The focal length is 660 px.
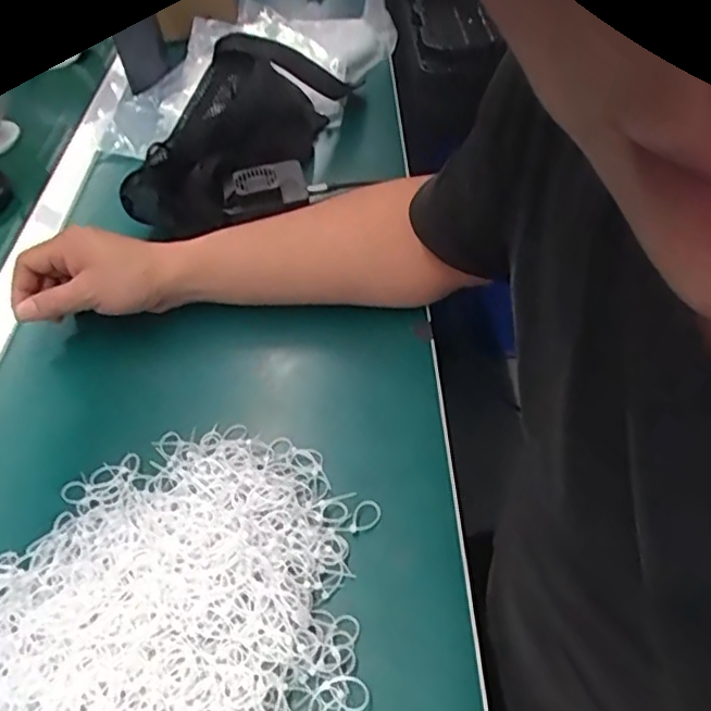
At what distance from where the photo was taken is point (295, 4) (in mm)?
1032

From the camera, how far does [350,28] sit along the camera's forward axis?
0.916 metres

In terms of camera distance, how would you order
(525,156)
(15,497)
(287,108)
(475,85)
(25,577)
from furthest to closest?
(475,85)
(287,108)
(15,497)
(25,577)
(525,156)

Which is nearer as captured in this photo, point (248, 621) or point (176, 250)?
point (248, 621)

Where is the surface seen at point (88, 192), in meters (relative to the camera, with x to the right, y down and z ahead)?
(-0.274, -0.167, 0.682)

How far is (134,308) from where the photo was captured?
1.648 ft

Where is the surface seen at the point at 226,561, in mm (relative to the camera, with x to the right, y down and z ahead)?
(-71, 114, 369)

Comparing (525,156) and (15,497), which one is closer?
(525,156)

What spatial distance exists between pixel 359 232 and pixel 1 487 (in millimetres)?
316

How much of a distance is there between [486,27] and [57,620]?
3.245ft

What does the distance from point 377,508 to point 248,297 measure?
209mm

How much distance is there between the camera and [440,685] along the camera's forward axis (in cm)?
33.9

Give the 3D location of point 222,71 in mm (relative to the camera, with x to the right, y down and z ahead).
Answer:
(-138, -295, 689)

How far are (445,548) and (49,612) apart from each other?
0.220m

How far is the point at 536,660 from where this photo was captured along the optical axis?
0.341 metres

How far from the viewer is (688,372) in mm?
214

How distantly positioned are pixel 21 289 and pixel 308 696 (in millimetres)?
348

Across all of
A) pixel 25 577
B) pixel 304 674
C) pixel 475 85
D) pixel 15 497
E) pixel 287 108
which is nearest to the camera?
pixel 304 674

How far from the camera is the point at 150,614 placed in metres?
0.350

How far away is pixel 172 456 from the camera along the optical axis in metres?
0.442

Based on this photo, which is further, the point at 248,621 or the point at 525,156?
the point at 248,621

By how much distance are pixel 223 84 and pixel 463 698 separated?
0.590 metres

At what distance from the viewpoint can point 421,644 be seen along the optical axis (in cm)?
35.5
